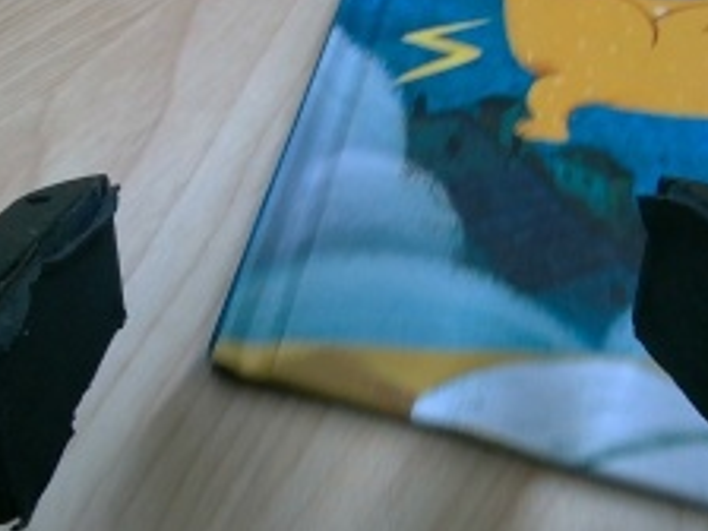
* **more remote of the surface at x=627, y=169 and the surface at x=159, y=507:** surface at x=627, y=169
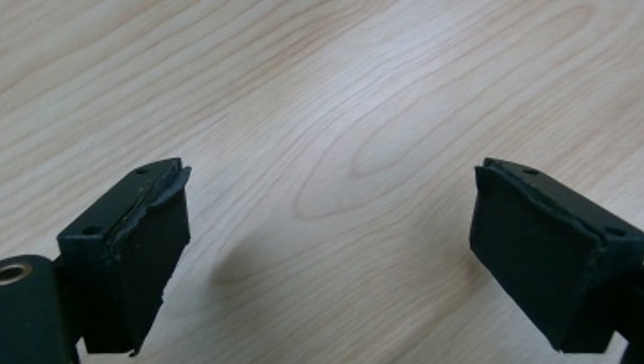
* **more remote of the surface at x=147, y=259 and the surface at x=375, y=282:** surface at x=375, y=282
